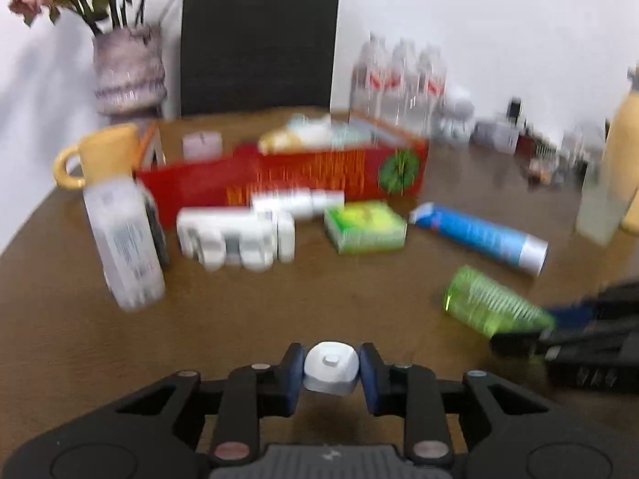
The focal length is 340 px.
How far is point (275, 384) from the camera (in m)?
0.098
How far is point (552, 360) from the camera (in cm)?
14.1
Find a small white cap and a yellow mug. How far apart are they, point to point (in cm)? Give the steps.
Small white cap: at (329, 371), depth ≈ 12.1 cm
Yellow mug: at (94, 154), depth ≈ 35.2 cm
Difference in the image plane ≈ 36.9 cm
Depth difference = 35.2 - 12.1 = 23.1 cm
Distance = √(difference in the image plane² + depth difference²) = √(36.9² + 23.1²) = 43.5 cm
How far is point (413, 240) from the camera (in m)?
0.332
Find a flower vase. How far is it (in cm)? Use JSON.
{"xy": [127, 74], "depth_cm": 39.5}
